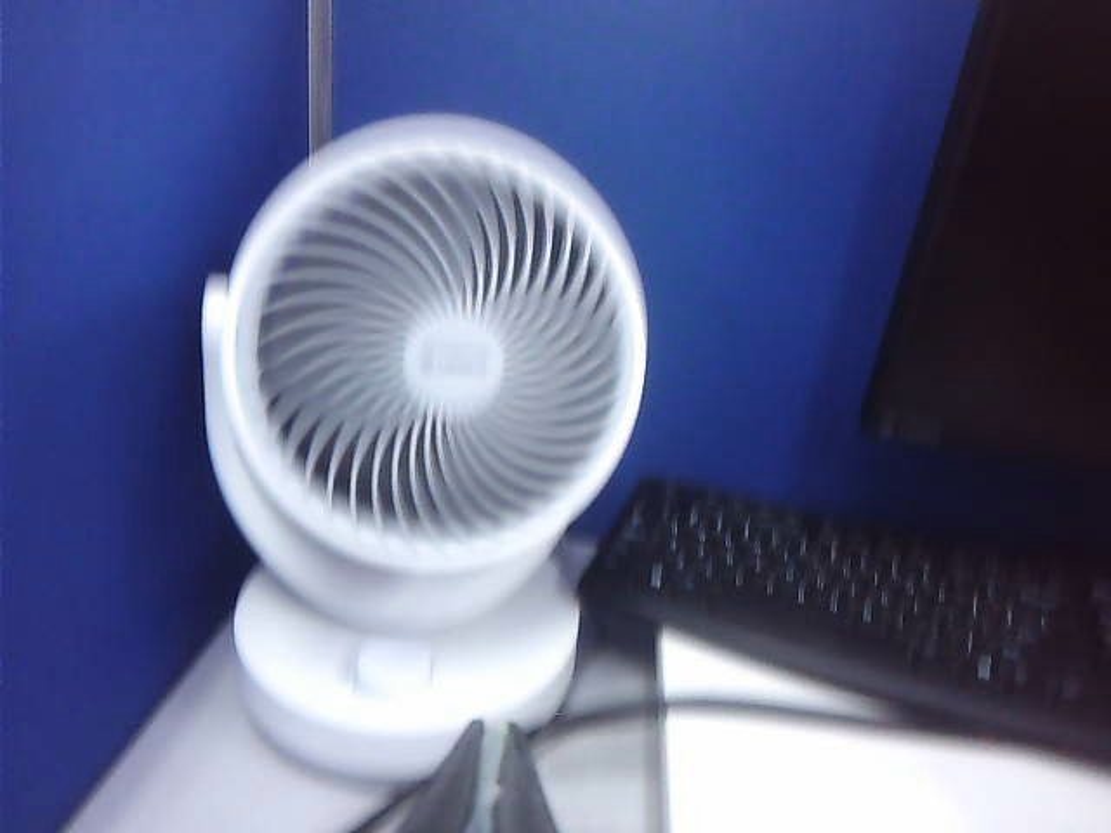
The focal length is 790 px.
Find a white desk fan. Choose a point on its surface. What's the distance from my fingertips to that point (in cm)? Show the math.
Where the fingertips would meet: at (493, 734), depth ≈ 9.5 cm
White desk fan: at (426, 316), depth ≈ 34.9 cm
Forward = object depth − fingertip depth = 34.9 − 9.5 = 25.4 cm
Right of the fingertips ≈ -5.5 cm
Down from the fingertips ≈ -8.3 cm
Straight-line distance = √(forward² + right² + down²) = √(25.4² + (-5.5)² + (-8.3)²) = 27.3 cm
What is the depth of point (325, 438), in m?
0.340
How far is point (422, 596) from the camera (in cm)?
41.5
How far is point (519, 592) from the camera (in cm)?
47.5
